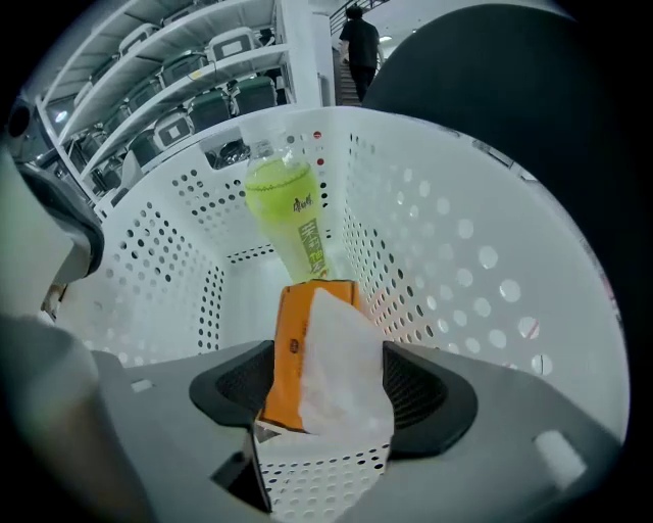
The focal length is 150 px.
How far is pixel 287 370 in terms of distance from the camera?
12.2cm

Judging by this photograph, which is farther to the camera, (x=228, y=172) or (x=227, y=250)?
(x=227, y=250)

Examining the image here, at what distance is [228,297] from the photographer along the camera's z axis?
0.770ft

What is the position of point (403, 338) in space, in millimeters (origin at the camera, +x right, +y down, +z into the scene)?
(68, 64, 122)

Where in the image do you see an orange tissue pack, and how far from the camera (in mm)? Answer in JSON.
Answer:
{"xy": [289, 357], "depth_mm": 127}

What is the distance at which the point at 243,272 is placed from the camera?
262mm

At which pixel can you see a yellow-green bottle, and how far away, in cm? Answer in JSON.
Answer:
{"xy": [289, 208], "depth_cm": 10.8}

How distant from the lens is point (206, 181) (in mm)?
144

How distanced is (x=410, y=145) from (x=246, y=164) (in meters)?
0.167

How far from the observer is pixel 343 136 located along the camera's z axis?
0.440 feet

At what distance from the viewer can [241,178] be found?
0.511 feet

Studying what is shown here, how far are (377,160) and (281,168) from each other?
0.071 metres

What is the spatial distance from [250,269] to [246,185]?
193 millimetres

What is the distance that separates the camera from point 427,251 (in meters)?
0.079

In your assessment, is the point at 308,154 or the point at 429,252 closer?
the point at 429,252

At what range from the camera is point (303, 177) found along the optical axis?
0.332 ft

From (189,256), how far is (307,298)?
18.0 centimetres

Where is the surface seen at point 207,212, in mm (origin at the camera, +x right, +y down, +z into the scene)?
(-163, -74, 174)

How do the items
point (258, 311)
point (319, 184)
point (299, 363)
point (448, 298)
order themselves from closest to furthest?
point (448, 298) → point (299, 363) → point (319, 184) → point (258, 311)
